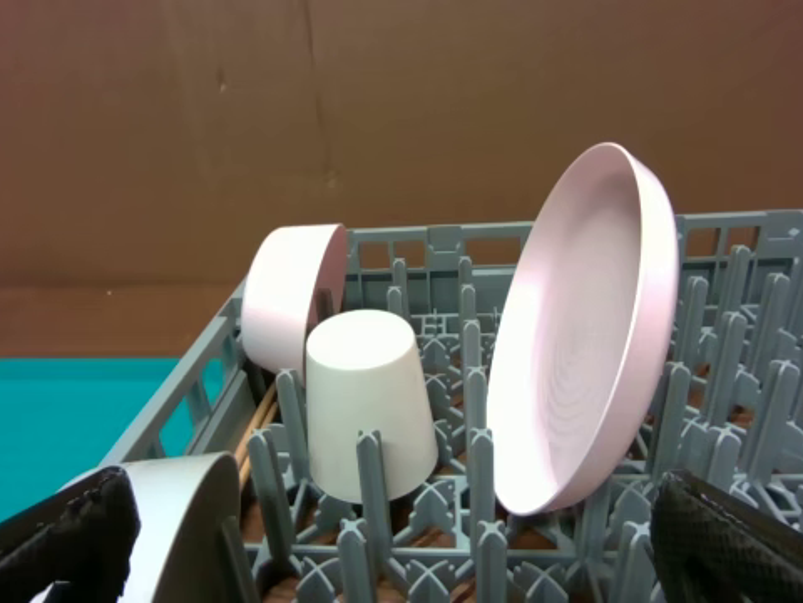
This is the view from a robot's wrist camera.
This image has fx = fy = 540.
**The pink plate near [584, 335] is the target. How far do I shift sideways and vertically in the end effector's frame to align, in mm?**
It's 102 mm right and 67 mm down in the gripper's frame.

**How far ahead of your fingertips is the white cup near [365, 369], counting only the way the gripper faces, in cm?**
That'd be 15 cm.

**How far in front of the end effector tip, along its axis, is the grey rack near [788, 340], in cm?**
I'd say 28 cm.

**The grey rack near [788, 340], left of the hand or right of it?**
Should be right.

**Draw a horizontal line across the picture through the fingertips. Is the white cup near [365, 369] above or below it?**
In the picture, the white cup near [365, 369] is above the fingertips.

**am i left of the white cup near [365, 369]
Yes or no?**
No

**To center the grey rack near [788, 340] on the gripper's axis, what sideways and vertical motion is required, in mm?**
To line the gripper up with the grey rack near [788, 340] in its own frame, it should move 291 mm right and 122 mm down.

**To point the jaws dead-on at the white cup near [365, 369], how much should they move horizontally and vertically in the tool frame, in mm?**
Aligning the claw with the white cup near [365, 369] in the gripper frame takes 14 mm left and 68 mm down.

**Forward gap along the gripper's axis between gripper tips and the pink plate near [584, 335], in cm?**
Estimated 18 cm.

